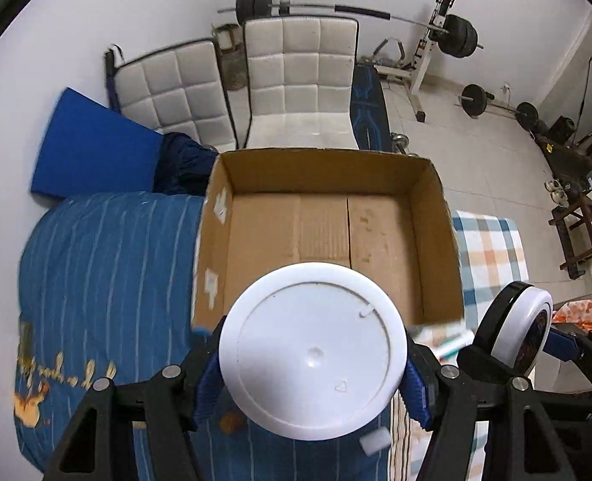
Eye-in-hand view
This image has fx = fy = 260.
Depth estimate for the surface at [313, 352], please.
Approximately 84mm
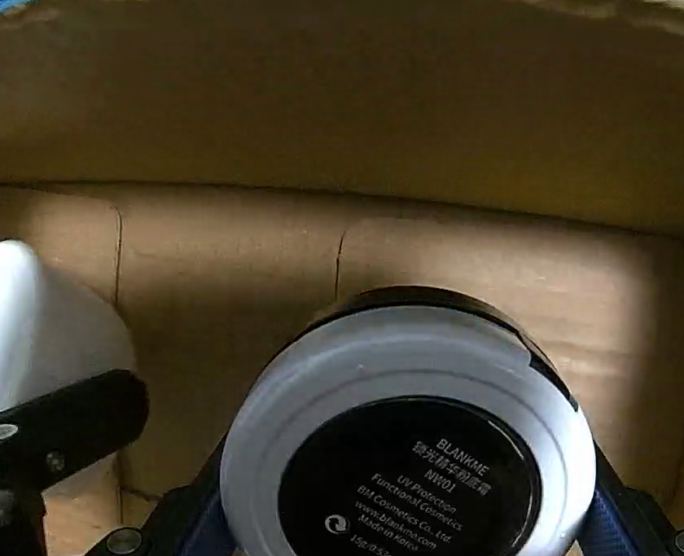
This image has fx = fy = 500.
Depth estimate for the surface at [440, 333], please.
Approximately 80mm
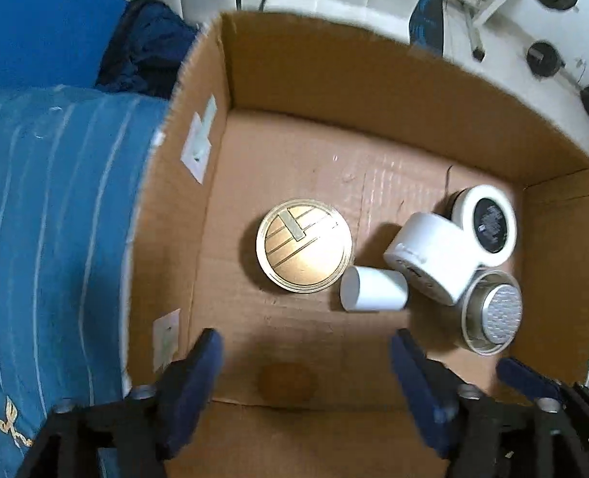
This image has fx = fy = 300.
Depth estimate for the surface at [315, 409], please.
Approximately 218mm
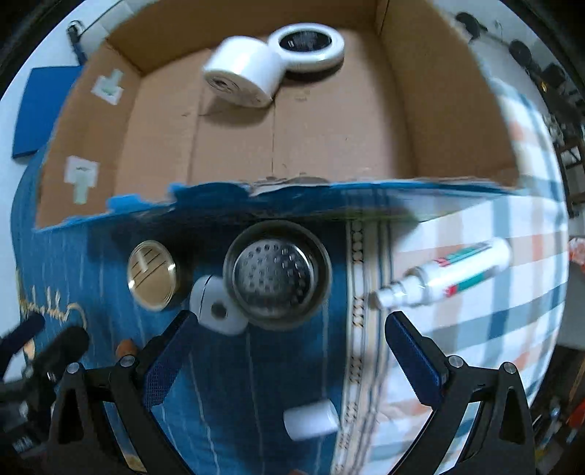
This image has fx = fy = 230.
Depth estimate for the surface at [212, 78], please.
Approximately 146mm
